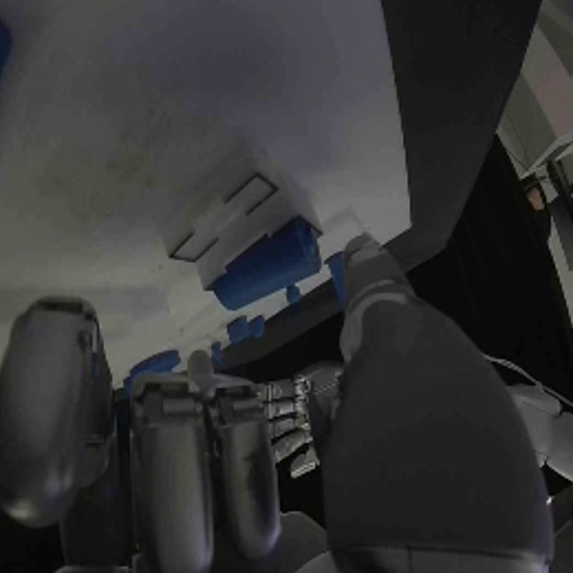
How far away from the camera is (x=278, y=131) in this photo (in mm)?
121

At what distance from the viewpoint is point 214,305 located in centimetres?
25.9

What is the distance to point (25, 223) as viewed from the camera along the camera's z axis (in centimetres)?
8.3

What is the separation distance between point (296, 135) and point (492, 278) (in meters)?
1.39

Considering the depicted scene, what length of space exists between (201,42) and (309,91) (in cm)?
4.8

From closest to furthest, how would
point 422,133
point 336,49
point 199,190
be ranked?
point 336,49, point 199,190, point 422,133

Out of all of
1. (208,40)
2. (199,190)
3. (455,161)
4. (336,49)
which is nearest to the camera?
(208,40)

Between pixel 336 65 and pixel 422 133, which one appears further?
pixel 422 133

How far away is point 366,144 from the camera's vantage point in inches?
6.24

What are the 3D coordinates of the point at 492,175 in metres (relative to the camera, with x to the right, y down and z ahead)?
(0.937, -0.443, 1.160)

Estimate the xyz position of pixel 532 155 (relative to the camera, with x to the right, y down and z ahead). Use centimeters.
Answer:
(114.3, -54.3, 109.1)

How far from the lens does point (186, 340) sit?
0.31 m

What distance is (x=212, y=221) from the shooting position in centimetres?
13.2

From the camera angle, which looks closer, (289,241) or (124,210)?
(124,210)

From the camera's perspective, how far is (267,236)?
6.07 inches

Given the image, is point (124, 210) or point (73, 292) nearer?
point (124, 210)

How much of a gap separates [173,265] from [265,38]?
11.8 cm

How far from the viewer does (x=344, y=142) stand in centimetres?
14.8

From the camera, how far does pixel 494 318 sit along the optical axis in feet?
3.77

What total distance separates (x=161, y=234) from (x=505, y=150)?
5.070 ft

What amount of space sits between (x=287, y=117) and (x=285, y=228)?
0.05 metres

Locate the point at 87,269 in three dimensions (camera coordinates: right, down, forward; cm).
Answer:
(-9.8, -1.0, 12.7)

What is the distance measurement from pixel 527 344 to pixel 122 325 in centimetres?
148.2
